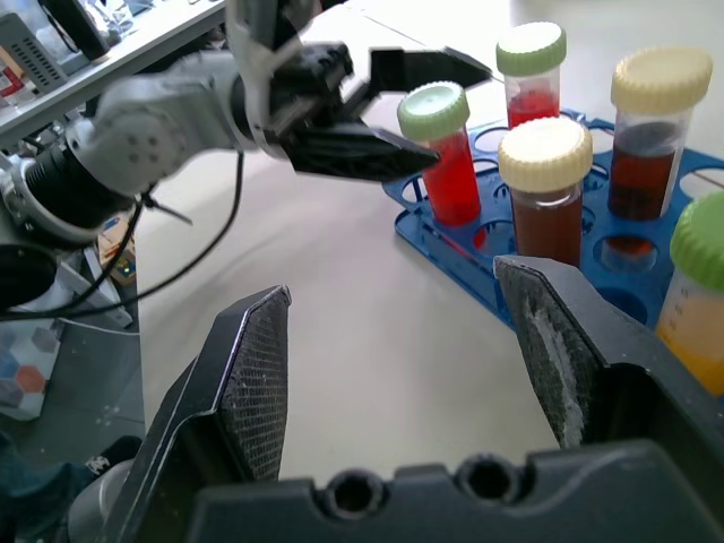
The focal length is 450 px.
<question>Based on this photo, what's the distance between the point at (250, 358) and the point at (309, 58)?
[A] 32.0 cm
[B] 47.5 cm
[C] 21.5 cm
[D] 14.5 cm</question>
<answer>[C] 21.5 cm</answer>
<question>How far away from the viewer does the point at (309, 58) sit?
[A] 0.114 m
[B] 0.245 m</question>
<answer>[B] 0.245 m</answer>
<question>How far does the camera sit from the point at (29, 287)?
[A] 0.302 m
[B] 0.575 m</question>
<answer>[A] 0.302 m</answer>
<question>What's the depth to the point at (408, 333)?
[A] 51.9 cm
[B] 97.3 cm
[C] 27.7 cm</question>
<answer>[C] 27.7 cm</answer>
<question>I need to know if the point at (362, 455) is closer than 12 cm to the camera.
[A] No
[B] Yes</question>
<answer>[A] No</answer>
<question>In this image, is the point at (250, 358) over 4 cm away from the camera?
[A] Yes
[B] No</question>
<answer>[A] Yes</answer>
